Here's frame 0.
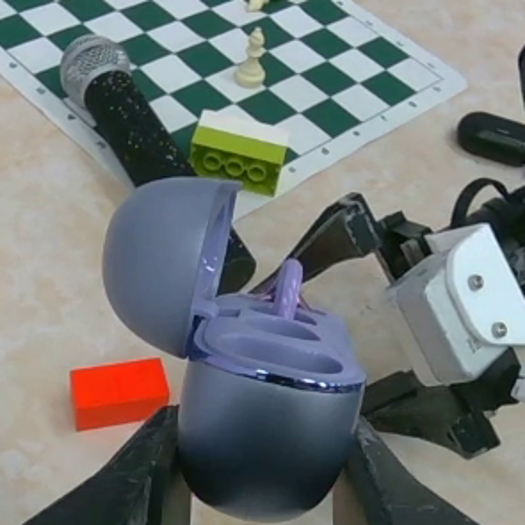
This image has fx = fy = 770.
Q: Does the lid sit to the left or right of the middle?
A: left
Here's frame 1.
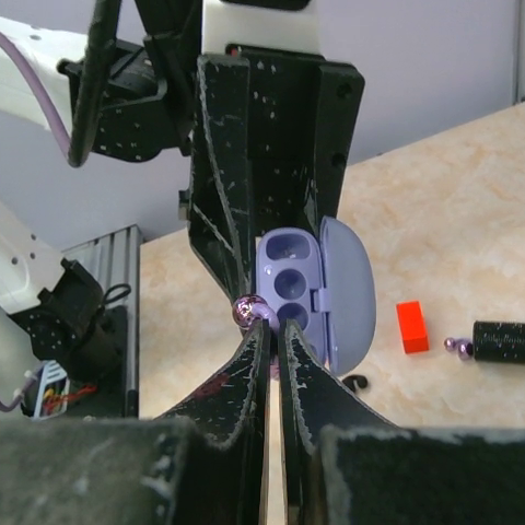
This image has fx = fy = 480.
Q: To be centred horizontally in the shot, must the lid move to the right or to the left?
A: left
